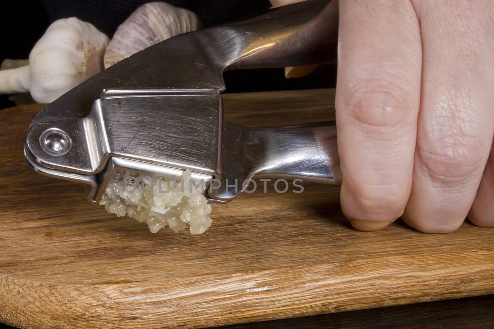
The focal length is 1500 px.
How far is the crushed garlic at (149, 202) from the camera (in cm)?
40.1
